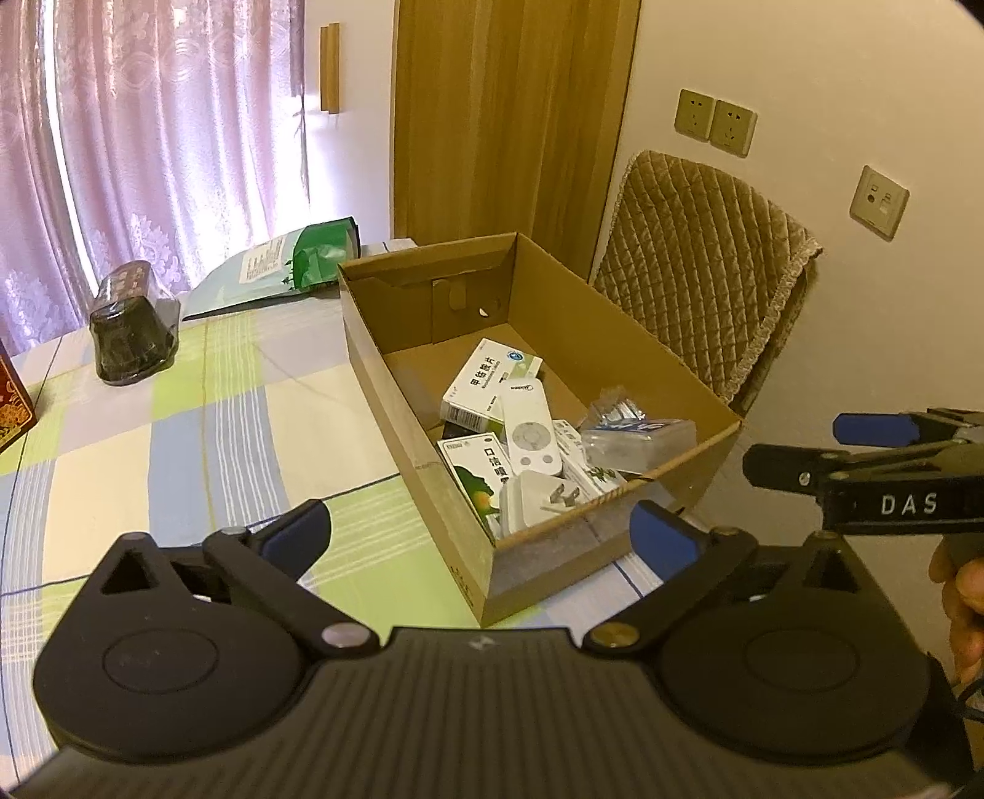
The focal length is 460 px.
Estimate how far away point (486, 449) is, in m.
0.374
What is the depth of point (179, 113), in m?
0.946
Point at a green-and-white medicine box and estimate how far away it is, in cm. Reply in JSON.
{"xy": [469, 403], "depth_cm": 41.6}
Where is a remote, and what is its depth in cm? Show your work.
Pixel: (527, 423)
Edge pixels: (505, 433), (552, 422)
Apparent size = sqrt((552 - 505)**2 + (433 - 422)**2) = 48 px
Real size ~ 4.1 cm
Depth = focal length * real size / apparent size = 460 * 4.1 / 48 = 39.3 cm
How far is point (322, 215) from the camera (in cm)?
126.7
